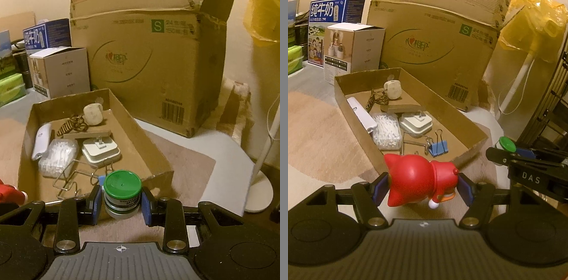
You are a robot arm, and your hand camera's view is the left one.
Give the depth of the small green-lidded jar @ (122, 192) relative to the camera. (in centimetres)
12.1 cm
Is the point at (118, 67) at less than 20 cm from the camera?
No
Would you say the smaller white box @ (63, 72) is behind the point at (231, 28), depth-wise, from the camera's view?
No
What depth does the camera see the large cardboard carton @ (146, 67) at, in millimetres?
395 mm
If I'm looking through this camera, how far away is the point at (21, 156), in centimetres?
26.5 cm
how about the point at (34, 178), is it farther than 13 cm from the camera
Yes
